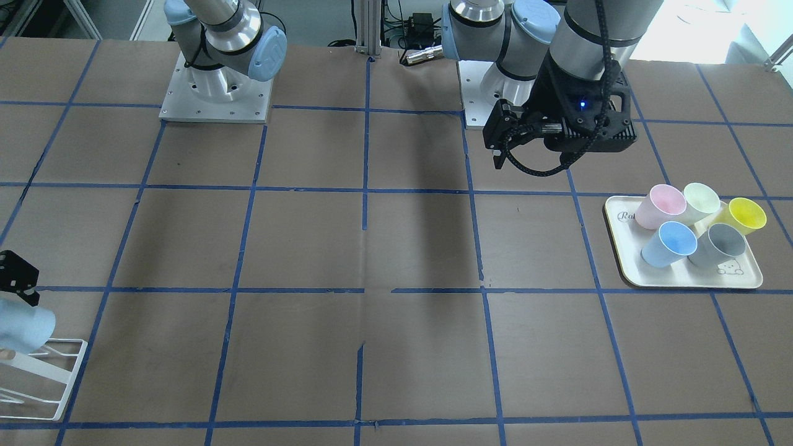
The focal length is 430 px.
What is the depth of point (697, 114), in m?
1.144
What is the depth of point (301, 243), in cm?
90.0
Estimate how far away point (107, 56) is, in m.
1.142
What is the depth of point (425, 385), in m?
0.769
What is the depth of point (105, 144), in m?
0.999
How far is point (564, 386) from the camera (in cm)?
77.8
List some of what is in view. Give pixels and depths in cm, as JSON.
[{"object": "white plastic tray", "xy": [743, 270], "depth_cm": 90.9}, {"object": "grey cup on tray", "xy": [720, 242], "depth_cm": 88.8}, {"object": "pale green cup on tray", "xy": [700, 201], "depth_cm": 93.8}, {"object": "pink cup on tray", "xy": [663, 201], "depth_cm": 93.7}, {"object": "blue cup on tray", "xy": [673, 241], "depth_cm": 89.5}, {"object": "yellow cup on tray", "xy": [741, 213], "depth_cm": 92.4}]
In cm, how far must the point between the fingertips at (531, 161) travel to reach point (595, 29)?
22.1
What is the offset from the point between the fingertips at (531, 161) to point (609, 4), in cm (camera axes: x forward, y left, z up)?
-22.6, 0.5, 9.5
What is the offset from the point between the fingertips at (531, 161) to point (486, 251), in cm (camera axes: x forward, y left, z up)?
32.6, -0.7, -14.0
